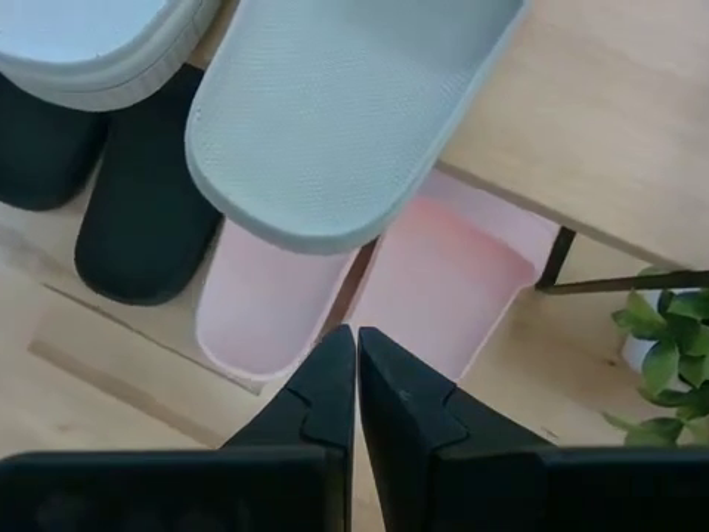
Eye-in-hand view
Operator: How far does the spot at pixel <690, 164> lie from the point of view of this shot?
Robot: Around 19.0 cm.
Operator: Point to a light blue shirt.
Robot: I don't see the light blue shirt anywhere in the frame.
Operator: Range to the pink slides at pixel <426, 290>?
Robot: The depth is 29.8 cm.
